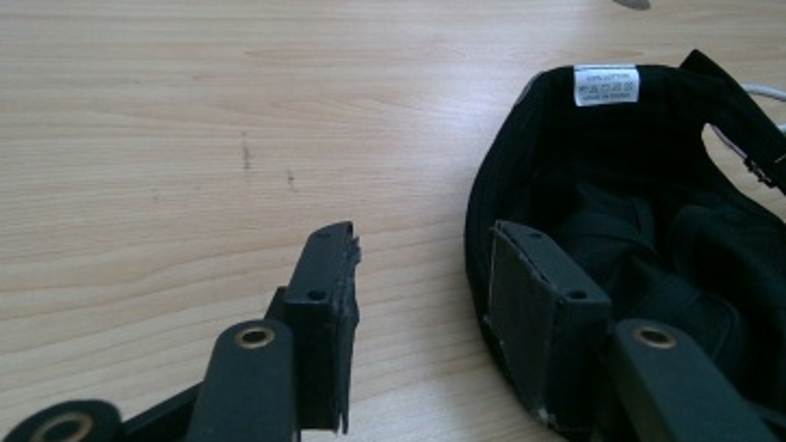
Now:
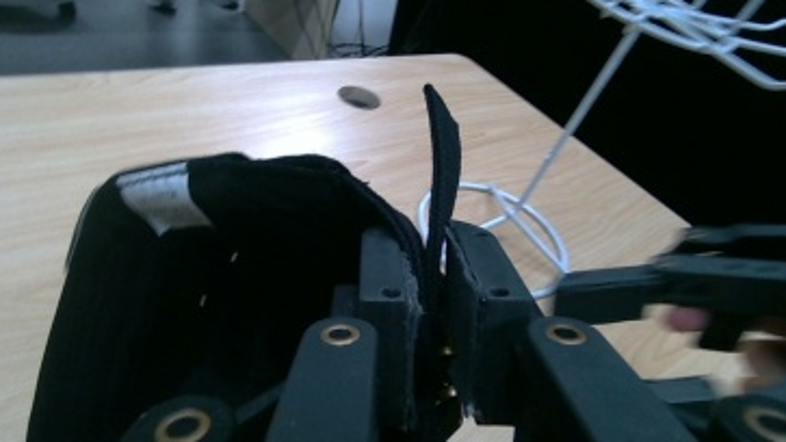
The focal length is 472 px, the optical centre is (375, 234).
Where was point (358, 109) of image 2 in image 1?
[627, 8]
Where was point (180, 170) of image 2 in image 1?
moved
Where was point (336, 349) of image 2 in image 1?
on the gripper
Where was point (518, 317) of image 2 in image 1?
on the gripper
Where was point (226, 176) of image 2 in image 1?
moved
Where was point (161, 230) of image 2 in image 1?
moved
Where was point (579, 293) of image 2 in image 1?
moved
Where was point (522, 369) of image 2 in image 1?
on the gripper
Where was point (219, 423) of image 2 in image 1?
on the gripper
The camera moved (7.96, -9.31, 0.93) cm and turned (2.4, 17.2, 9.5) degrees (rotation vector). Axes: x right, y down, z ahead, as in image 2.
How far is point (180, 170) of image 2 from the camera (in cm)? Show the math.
In image 1: it moved, so can't triangulate
Depth ≈ 12.2 cm
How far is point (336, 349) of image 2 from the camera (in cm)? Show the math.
In image 1: it moves with the camera, so can't triangulate
Depth ≈ 6.7 cm
